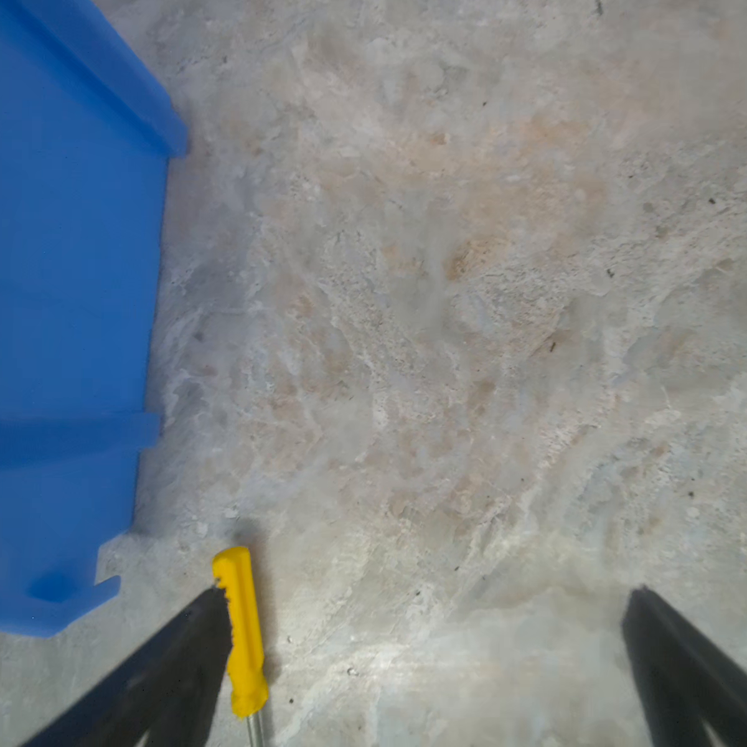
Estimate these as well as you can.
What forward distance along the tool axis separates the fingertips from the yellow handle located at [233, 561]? Around 7.3 cm to go.
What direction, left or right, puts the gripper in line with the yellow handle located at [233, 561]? That's left.
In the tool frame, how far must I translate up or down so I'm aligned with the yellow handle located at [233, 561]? It's 7.0 cm down.
